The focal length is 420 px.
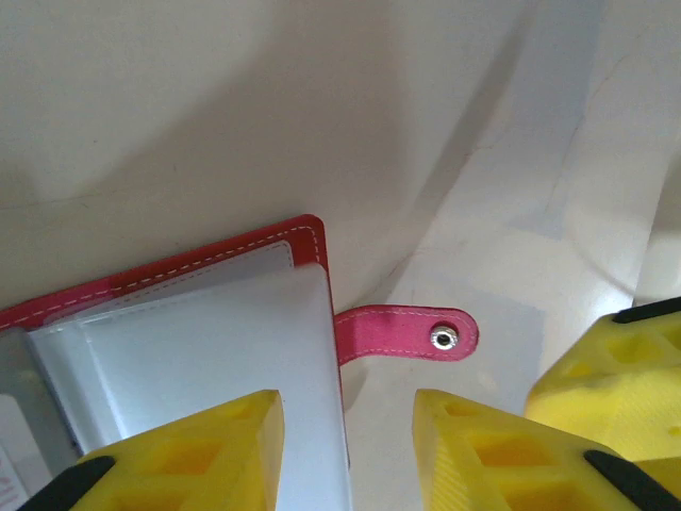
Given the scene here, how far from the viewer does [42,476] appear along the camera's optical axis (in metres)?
0.085

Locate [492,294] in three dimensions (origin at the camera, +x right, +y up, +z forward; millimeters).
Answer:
(83, -22, 230)

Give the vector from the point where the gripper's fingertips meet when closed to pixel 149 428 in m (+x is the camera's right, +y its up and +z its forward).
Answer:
(-0.048, -0.007, 0.007)

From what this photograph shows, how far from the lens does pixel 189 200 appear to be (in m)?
0.100

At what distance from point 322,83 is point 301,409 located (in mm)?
100

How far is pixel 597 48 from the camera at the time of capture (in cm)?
24.1

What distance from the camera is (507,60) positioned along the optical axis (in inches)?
7.07

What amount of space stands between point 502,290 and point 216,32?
20.0cm

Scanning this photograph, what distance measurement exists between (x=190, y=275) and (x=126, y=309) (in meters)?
0.016

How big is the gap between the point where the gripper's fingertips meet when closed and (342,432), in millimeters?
69

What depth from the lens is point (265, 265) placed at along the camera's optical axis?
11.3 cm

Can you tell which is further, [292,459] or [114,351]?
[292,459]

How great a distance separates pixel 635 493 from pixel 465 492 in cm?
2.2

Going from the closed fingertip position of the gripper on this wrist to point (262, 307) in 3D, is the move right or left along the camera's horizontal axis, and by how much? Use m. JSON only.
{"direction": "left", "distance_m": 0.023}

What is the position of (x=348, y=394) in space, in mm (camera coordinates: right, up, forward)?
(3, -55, 164)

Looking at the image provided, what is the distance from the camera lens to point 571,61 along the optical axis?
222 mm

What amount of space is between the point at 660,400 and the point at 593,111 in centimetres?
22.7

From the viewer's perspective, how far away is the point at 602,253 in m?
0.363

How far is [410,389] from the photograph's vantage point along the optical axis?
196mm

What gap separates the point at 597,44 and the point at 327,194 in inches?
8.42

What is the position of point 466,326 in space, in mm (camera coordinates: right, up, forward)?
(44, -25, 146)

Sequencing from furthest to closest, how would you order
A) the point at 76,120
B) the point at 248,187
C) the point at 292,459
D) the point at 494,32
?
the point at 494,32 → the point at 292,459 → the point at 248,187 → the point at 76,120

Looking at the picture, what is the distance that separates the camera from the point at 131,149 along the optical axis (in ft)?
0.291

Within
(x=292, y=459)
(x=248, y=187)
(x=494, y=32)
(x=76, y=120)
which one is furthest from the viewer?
(x=494, y=32)

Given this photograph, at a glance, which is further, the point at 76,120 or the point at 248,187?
the point at 248,187

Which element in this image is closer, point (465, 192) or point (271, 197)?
point (271, 197)

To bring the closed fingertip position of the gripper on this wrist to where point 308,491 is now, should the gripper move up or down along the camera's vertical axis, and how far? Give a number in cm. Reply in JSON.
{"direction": "down", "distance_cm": 4.9}
